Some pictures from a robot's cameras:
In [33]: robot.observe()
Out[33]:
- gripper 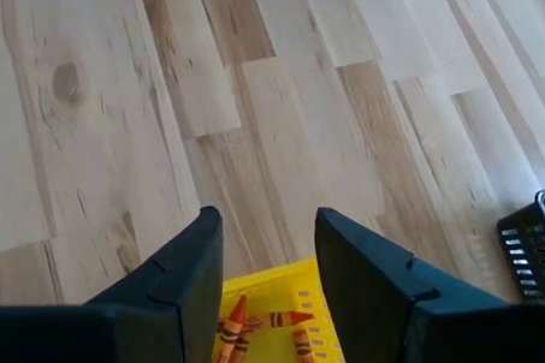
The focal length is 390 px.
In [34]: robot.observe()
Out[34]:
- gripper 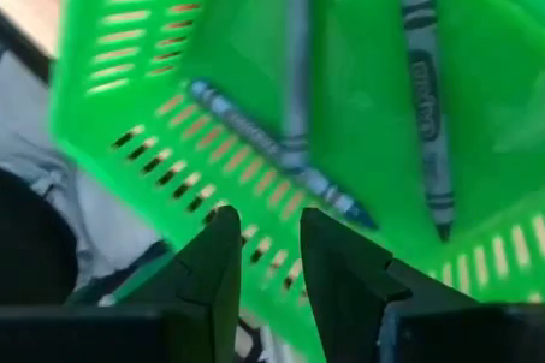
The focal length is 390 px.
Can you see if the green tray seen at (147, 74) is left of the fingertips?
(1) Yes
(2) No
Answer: 1
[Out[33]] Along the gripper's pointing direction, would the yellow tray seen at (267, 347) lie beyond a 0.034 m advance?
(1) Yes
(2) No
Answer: 1
